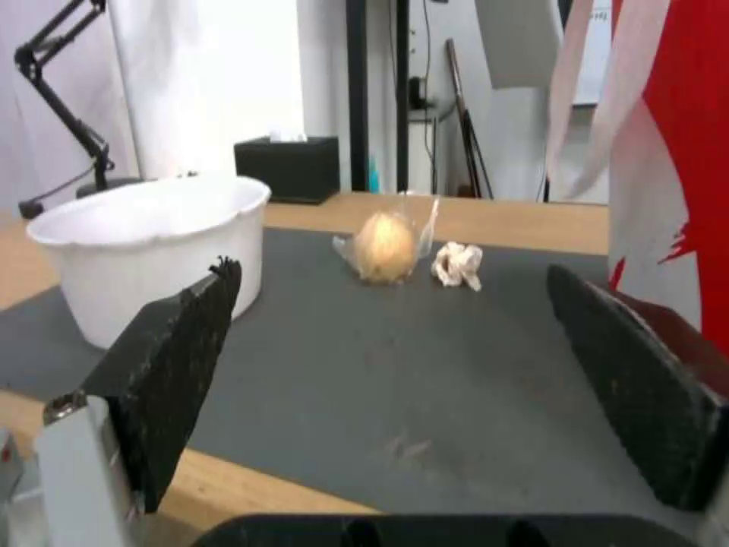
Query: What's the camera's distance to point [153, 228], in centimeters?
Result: 48.0 cm, roughly.
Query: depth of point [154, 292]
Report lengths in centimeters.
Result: Estimated at 33.0 cm.
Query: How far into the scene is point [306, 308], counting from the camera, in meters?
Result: Approximately 0.425 m.
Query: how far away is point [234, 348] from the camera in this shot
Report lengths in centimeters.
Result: Roughly 36.7 cm from the viewpoint.
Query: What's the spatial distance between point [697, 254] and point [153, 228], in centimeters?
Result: ~53.4 cm
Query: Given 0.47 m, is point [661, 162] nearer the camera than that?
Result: Yes
